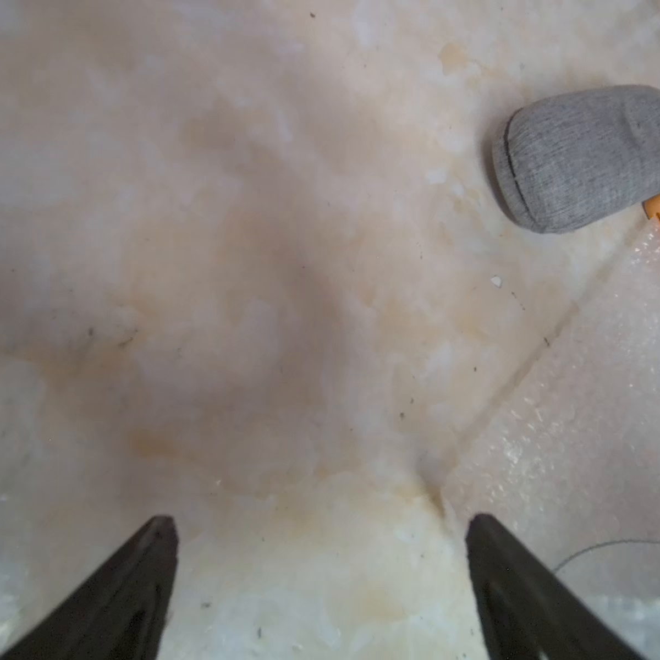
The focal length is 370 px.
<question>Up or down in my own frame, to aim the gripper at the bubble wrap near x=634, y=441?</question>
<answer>down</answer>
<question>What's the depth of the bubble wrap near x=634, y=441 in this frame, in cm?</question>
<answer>21.0</answer>
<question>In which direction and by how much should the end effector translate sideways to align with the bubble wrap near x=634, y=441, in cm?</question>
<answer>right: 18.1</answer>
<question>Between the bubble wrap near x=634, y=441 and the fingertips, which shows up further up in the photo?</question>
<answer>the bubble wrap near x=634, y=441</answer>
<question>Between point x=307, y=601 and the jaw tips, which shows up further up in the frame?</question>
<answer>the jaw tips</answer>
